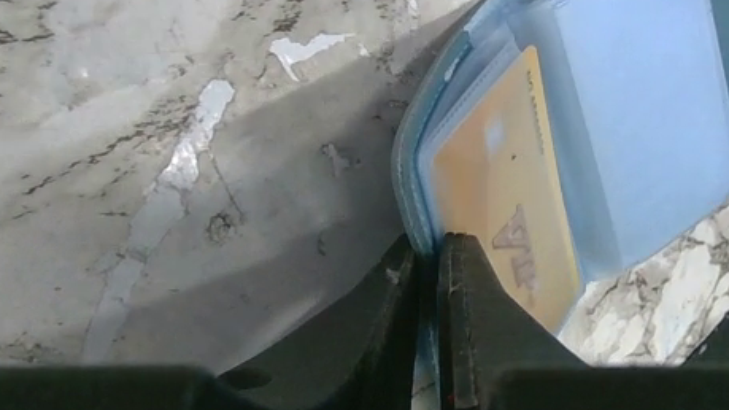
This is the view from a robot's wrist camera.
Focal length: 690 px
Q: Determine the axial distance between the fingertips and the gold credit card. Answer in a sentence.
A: Projected onto the approach axis, the distance from the fingertips to the gold credit card comes to 2.3 centimetres.
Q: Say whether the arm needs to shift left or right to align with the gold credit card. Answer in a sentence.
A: To grasp the gold credit card, the jaws have to slide right.
